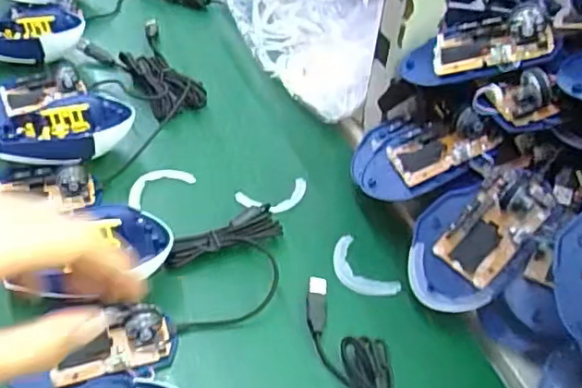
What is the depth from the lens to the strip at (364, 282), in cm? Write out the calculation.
Edge pixels: (338, 239), (396, 294)
True size across the view ≈ 6.3 cm
Size in pixels = √((396 - 338)² + (294 - 239)²) = 80 px
Focal length ≈ 580 px
Depth = focal length × true size / size in pixels = 580 × 6.3 / 80 = 45.7 cm
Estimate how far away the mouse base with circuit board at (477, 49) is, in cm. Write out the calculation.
Edge pixels: (397, 70), (554, 32)
True size across the view ≈ 11.9 cm
Size in pixels = √((554 - 397)² + (70 - 32)²) = 162 px
Depth = focal length × true size / size in pixels = 580 × 11.9 / 162 = 42.6 cm
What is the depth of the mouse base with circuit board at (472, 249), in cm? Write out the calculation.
Edge pixels: (525, 169), (424, 306)
True size across the view ≈ 11.9 cm
Size in pixels = √((525 - 424)² + (306 - 169)²) = 170 px
Depth = focal length × true size / size in pixels = 580 × 11.9 / 170 = 40.6 cm
